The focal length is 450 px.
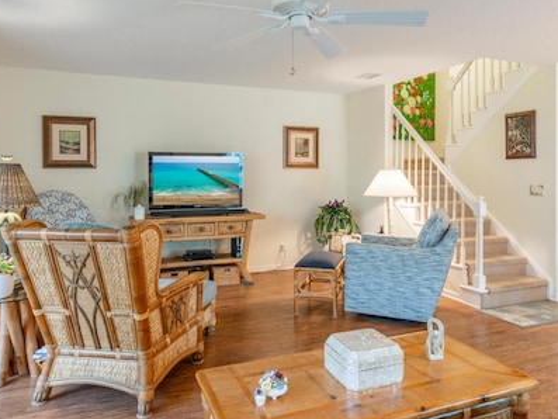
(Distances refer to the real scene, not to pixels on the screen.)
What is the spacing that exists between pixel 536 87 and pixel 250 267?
3932 mm

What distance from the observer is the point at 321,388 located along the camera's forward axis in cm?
179

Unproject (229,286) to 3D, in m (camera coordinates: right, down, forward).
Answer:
(-0.56, 0.87, 5.30)

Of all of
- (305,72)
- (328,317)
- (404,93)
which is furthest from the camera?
(404,93)

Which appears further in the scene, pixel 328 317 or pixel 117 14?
pixel 328 317

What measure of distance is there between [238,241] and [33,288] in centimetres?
303

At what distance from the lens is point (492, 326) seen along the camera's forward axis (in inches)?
151

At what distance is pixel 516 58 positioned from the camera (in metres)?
4.25

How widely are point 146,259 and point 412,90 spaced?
5410mm

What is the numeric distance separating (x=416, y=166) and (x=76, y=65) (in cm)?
403

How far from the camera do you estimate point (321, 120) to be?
243 inches

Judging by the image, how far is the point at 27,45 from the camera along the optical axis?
13.1 feet

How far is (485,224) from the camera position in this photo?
5.35m

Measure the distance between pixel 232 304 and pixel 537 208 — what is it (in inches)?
132

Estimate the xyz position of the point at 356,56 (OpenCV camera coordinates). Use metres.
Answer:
(0.74, -1.46, 4.22)

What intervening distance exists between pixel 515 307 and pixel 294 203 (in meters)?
2.89

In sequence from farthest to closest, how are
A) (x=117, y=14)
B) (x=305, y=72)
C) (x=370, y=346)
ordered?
(x=305, y=72) → (x=117, y=14) → (x=370, y=346)

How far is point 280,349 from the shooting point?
11.1ft

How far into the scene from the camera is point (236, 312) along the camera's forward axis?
427cm

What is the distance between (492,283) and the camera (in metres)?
4.57

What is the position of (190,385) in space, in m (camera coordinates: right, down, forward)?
(-0.53, 1.06, 2.83)

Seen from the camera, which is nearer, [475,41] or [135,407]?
[135,407]
